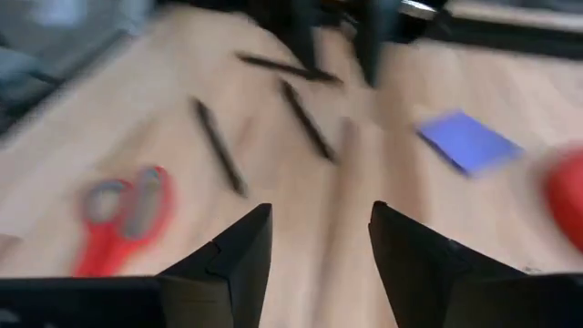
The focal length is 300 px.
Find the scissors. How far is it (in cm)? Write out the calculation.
Location: (126, 209)
Opposite edges: (82, 217), (163, 226)
Size in pixels = √((163 - 82)² + (226 - 217)²) = 81 px
Physical size ≈ 6.5 cm
Distance from the camera = focal length × physical size / size in pixels = 300 × 6.5 / 81 = 24.1 cm
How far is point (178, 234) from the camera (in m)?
0.231
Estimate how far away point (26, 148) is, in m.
0.281
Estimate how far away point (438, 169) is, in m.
0.289
